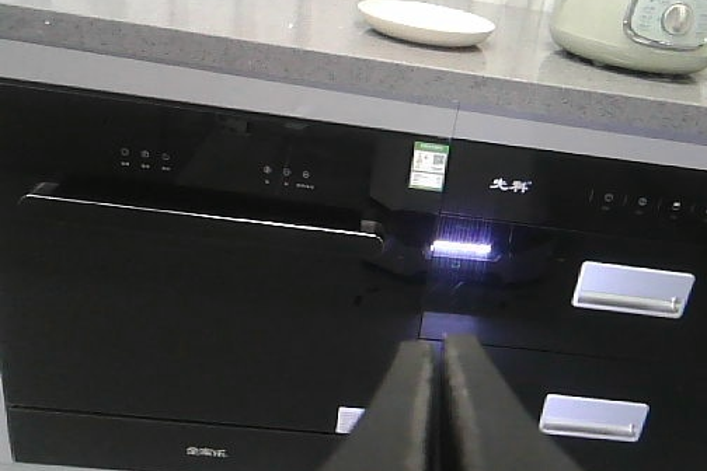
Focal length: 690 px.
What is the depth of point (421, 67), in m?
0.83
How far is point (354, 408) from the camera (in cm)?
105.8
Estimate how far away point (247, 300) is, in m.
0.96
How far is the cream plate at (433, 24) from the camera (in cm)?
92.7
